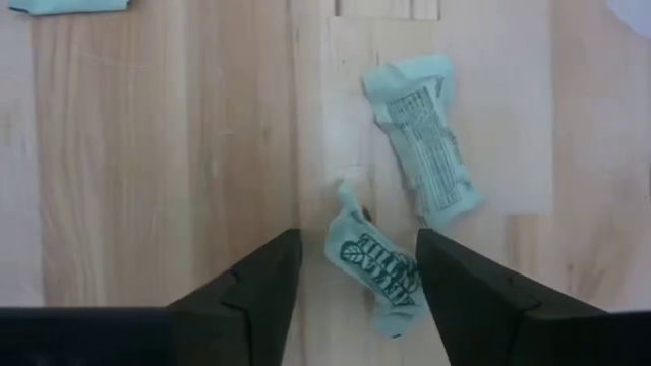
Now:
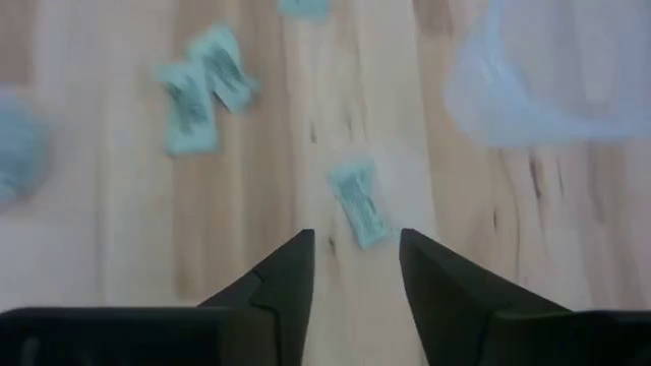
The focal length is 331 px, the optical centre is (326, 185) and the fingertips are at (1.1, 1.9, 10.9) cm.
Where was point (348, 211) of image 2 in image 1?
[402, 156]
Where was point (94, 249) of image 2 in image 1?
out of view
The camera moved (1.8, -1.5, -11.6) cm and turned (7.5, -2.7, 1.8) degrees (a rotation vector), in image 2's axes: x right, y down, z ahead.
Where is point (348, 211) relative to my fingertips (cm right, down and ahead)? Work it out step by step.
Same point in image 1: (402, 156)
Lens distortion: small
Corrected for the turn = (402, 156) rotated by (-7.5, 2.7, -1.8) degrees = (418, 197)
Parallax in x = 418 − 348 = 70 px
Pixels from centre = 418 − 326 = 92 px
Depth = (focal length × move right − pixels from centre × move ahead) / parallax = (331 × 1.8 − 92 × (-11.6)) / 70 = (595.8 − (-1067.2)) / 70 = 1663 / 70 = 23.8 cm
Right of the camera = (x − centre x) × depth / focal length = (348 − 326) × 23.8 / 331 = 1.6 cm
Down from the camera = (y − centre y) × depth / focal length = (211 − 185) × 23.8 / 331 = 1.9 cm
From the fingertips = (right, down, depth) − fingertips = (1.6, 1.9, 23.8) − (1.1, 1.9, 10.9) = (0.5, 0.0, 12.9) cm
Between the fingers? no
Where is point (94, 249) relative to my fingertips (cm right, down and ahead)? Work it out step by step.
Same point in image 1: out of view, so can't triangulate
Estimated depth ≈ 21.5 cm
Right of the camera ≈ -15.3 cm
Down from the camera ≈ 4.2 cm
From the fingertips = (right, down, depth) − fingertips = (-15.3, 4.2, 21.5) − (1.1, 1.9, 10.9) = (-16.4, 2.3, 10.6) cm
Between the fingers? no
